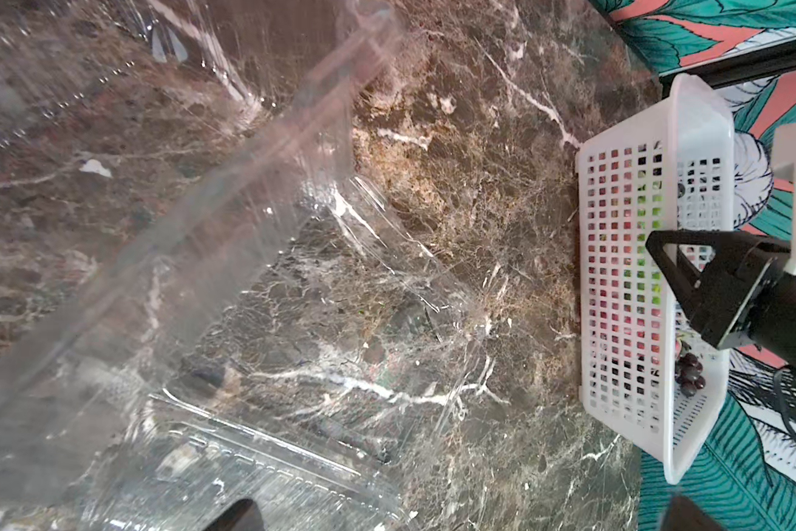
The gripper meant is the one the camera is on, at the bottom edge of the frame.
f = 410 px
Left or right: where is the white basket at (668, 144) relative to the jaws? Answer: Right.
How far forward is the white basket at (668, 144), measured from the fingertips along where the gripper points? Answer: 290mm.
